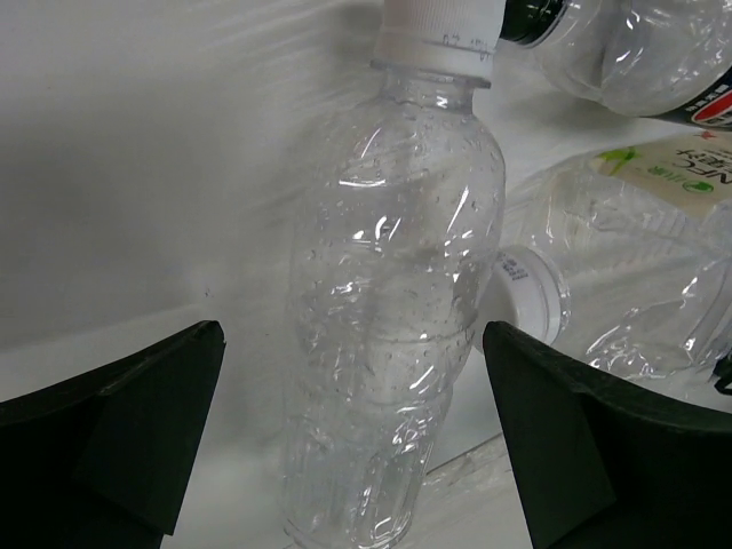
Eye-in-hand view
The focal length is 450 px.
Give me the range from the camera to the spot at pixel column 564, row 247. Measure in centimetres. Maybe 16.1 centimetres.
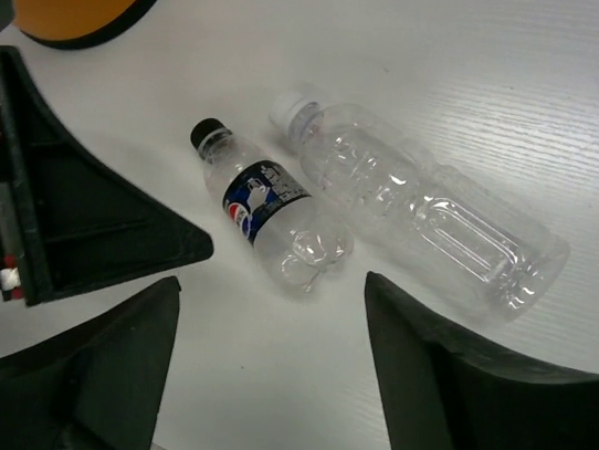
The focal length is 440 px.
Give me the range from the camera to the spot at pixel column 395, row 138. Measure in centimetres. Maybe 32.3 centimetres.
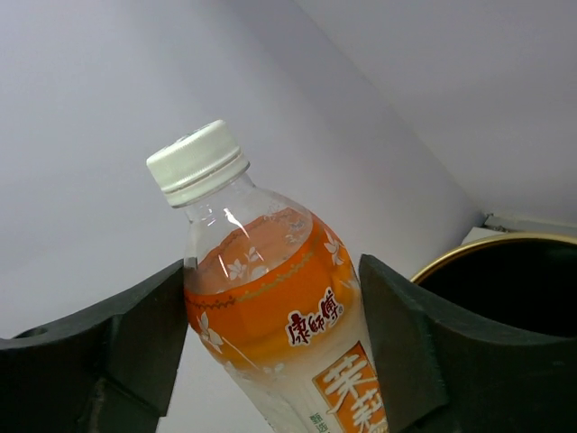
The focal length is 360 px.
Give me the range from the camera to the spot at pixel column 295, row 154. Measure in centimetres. Maybe 56.1 centimetres.
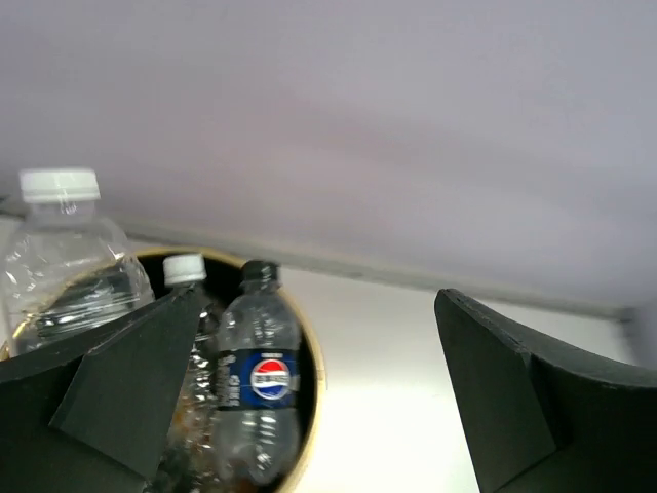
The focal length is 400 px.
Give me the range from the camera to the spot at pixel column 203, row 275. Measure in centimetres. Maybe 32.4 centimetres.
